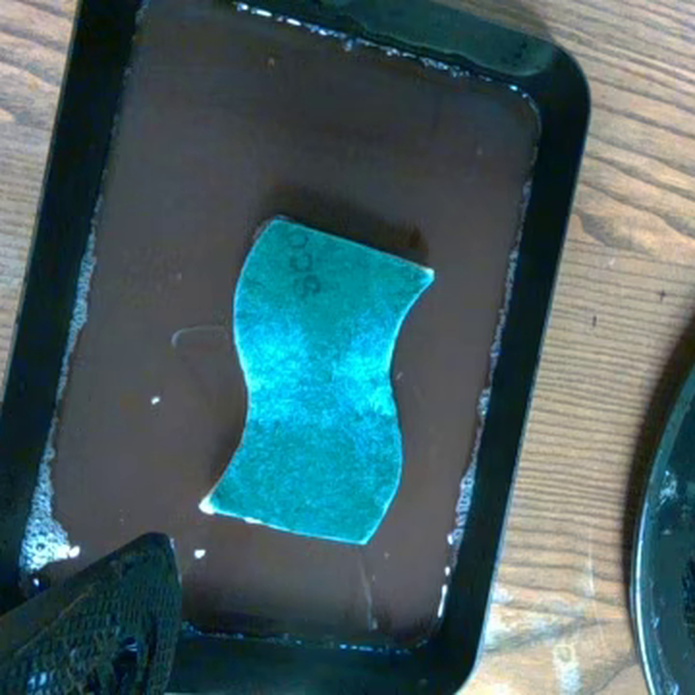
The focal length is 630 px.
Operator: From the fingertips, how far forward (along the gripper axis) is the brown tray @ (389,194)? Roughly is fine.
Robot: 20 centimetres
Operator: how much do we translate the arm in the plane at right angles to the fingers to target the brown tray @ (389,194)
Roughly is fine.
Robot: 2 centimetres to the left, 1 centimetre up
